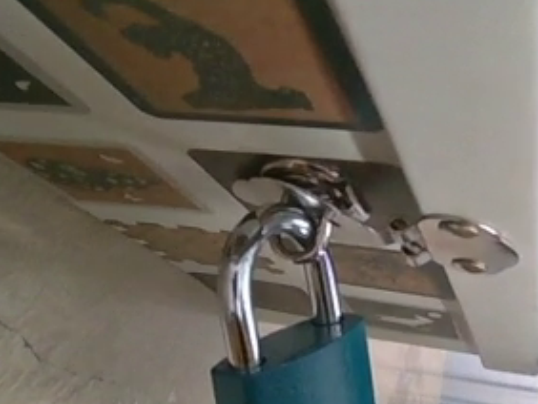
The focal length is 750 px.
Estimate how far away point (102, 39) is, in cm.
7.1
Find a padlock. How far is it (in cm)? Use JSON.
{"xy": [294, 389], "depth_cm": 9.2}
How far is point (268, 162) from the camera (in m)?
0.092
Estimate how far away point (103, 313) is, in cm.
14.6
